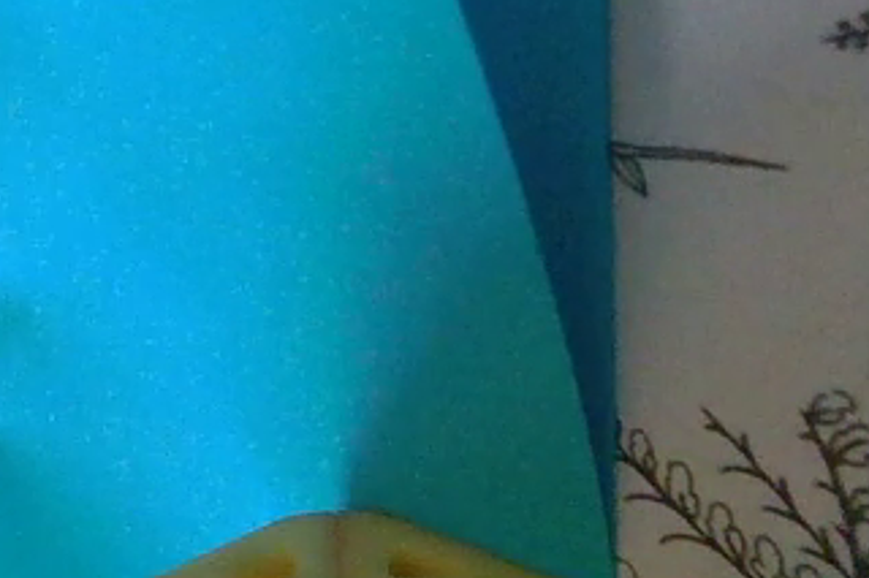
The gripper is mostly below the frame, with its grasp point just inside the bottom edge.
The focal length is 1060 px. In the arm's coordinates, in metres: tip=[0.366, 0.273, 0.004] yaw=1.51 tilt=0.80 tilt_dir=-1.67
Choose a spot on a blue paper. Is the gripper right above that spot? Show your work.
Blue paper: pixel (259, 283)
Spot straight below the gripper: (353, 563)
Offset right in the picture ≈ -0.010 m
Offset up in the picture ≈ 0.024 m
Picture right, in the arm's axes = (cos(yaw), sin(yaw)) = (cos(1.51), sin(1.51)) = (0.061, 0.998)
Picture up, in the arm's axes = (-sin(yaw), cos(yaw)) = (-0.998, 0.061)
Move = offset right · picture right + offset up · picture up = -0.010 · (0.061, 0.998) + 0.024 · (-0.998, 0.061) = (-0.025, -0.009) m
New position = tip + move = (0.366, 0.273) + (-0.025, -0.009) = (0.341, 0.264) m
Length of the move = √((-0.025)² + (-0.009)²) = 0.027 m
Lined up (within 0.02 m)? 0.027 ≥ 0.02, so no
